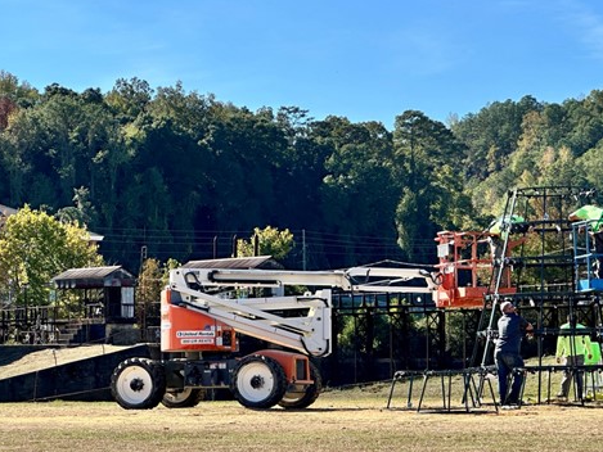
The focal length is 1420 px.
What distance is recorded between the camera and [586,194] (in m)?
32.8

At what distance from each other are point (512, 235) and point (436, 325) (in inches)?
1146

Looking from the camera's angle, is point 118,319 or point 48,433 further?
point 118,319

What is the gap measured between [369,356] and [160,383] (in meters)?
26.1

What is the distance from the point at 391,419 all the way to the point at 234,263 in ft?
119

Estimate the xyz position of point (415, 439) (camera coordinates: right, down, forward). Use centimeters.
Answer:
(165, 309, 2051)

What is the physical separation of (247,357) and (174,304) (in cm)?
252

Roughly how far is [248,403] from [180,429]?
6385 millimetres

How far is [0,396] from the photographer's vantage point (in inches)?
1853

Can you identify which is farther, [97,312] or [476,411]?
[97,312]

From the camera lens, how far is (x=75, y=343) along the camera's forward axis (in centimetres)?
5795

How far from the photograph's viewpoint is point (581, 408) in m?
27.9

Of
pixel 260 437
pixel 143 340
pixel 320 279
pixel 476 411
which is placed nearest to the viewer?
pixel 260 437

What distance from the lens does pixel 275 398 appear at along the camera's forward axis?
1152 inches

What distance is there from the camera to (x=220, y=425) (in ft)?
79.5

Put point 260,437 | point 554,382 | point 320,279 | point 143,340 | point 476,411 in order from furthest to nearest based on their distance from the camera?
point 143,340 → point 554,382 → point 320,279 → point 476,411 → point 260,437

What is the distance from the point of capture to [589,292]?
31612mm

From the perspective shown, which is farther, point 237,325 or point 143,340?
point 143,340

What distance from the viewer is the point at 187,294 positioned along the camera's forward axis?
31.3m

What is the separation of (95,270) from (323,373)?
13873mm

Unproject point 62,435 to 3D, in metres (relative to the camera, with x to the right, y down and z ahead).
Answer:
(-3.71, 3.26, 22.11)

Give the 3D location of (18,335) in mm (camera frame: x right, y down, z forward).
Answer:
(-12731, 4948, 64247)

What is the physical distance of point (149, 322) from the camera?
63.3 m
